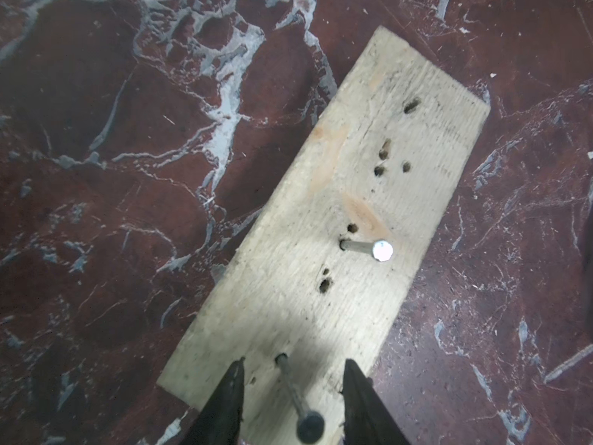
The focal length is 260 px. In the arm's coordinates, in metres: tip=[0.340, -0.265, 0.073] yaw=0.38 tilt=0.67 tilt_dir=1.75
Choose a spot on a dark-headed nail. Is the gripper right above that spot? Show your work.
Dark-headed nail: pixel (310, 427)
Spot straight below the gripper: (293, 370)
Error right in the picture ≈ 0.000 m
Error up in the picture ≈ -0.004 m
Picture right, in the arm's axes = (cos(yaw), sin(yaw)) = (cos(0.38), sin(0.38)) = (0.929, 0.371)
Picture up, in the arm's axes = (-sin(yaw), cos(yaw)) = (-0.371, 0.929)
Move = error right * picture right + error up * picture up = 0.000 * (0.929, 0.371) + (-0.004) * (-0.371, 0.929) = (0.001, -0.004) m
New position = tip + move = (0.340, -0.265) + (0.001, -0.004) = (0.341, -0.269) m
Length of the move = sqrt(0.001^2 + (-0.004)^2) = 0.004 m
Lined up (within 0.02 m)? 0.004 < 0.02, so yes
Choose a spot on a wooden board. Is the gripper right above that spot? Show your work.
Wooden board: pixel (284, 274)
Spot straight below the gripper: (293, 370)
Error right in the picture ≈ -0.001 m
Error up in the picture ≈ 0.033 m
Picture right, in the arm's axes = (cos(yaw), sin(yaw)) = (cos(0.38), sin(0.38)) = (0.929, 0.371)
Picture up, in the arm's axes = (-sin(yaw), cos(yaw)) = (-0.371, 0.929)
Move = error right * picture right + error up * picture up = -0.001 * (0.929, 0.371) + 0.033 * (-0.371, 0.929) = (-0.013, 0.030) m
New position = tip + move = (0.340, -0.265) + (-0.013, 0.030) = (0.327, -0.235) m
Length of the move = sqrt((-0.013)^2 + 0.030^2) = 0.033 m
Lined up (within 0.02 m)? 0.033 >= 0.02, so no
